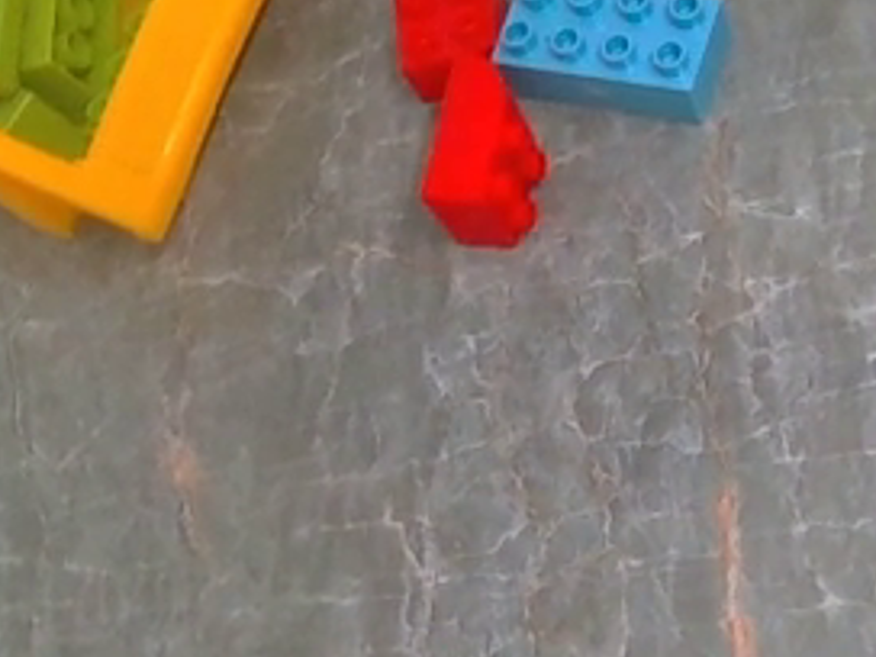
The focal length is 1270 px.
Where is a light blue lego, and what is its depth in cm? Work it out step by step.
Position in the image: (613, 33)
Edge pixels: (508, 25), (721, 60)
Span in the image = √((721 − 508)² + (60 − 25)²) = 216 px
Actual span ≈ 6.5 cm
Depth = focal length × actual span / span in the image = 1270 × 6.5 / 216 = 38.2 cm
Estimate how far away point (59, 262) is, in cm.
42.1
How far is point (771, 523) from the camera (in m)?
0.335
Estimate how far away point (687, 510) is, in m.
0.342
